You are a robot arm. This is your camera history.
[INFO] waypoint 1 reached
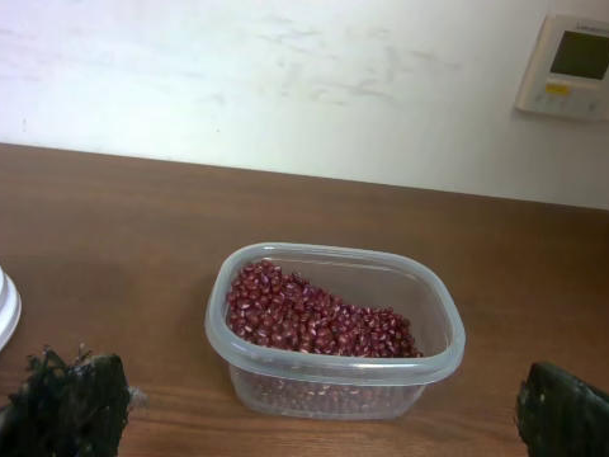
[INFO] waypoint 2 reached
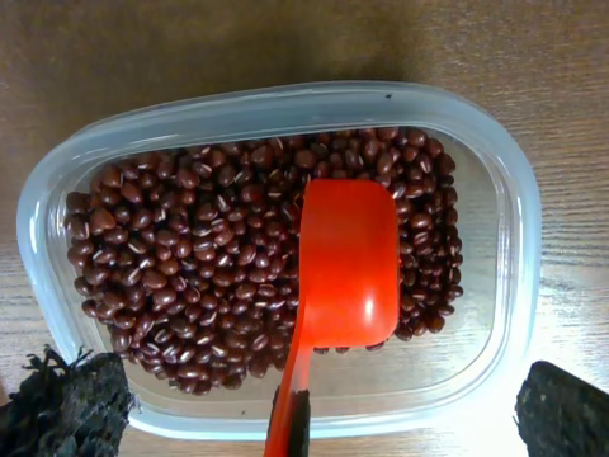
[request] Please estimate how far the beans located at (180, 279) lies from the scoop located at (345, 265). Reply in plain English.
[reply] I get 62 millimeters.
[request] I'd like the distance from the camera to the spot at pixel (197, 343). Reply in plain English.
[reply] Approximately 156 millimeters.
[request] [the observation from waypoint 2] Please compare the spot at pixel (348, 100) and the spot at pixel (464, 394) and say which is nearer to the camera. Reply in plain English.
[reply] The spot at pixel (348, 100) sits closer.
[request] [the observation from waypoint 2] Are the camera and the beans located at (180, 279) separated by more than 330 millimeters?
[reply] No
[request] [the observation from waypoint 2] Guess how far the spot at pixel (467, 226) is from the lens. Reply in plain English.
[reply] The camera is 158 millimeters from the spot at pixel (467, 226).
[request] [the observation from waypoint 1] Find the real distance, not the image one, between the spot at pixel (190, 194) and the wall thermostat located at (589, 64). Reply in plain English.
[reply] Roughly 581 millimeters in a straight line.
